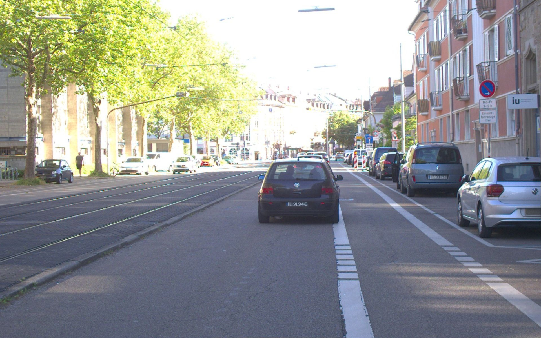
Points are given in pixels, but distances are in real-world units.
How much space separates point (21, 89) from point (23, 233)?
54277mm

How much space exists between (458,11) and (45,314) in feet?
159

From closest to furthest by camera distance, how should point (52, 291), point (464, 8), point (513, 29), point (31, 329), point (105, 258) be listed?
point (31, 329) < point (52, 291) < point (105, 258) < point (513, 29) < point (464, 8)

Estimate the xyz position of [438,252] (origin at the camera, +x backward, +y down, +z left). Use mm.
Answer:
(-14779, 1318, -2602)

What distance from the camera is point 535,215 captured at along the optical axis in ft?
54.1

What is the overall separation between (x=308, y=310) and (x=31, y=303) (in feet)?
9.43

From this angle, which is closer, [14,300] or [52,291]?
[14,300]

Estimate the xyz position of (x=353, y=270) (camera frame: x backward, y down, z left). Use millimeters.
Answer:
(-12513, 1348, -1095)

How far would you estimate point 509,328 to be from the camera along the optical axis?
843 centimetres

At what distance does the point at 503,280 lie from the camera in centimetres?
1157

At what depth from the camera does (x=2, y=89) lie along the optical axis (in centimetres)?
6951

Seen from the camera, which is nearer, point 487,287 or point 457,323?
point 457,323

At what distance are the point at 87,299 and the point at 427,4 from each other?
65240mm

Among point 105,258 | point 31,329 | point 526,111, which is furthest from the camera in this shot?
point 526,111

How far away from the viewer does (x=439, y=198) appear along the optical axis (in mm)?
30026

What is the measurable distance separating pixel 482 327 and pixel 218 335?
237cm

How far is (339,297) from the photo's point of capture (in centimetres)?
1020

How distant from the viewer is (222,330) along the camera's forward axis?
8.33 metres

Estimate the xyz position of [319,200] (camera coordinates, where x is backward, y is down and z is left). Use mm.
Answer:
(-19342, 688, -1028)

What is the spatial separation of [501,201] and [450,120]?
4520 centimetres

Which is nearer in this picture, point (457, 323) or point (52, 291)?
point (457, 323)

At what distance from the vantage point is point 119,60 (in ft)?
190

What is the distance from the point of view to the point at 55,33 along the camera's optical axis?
5075cm
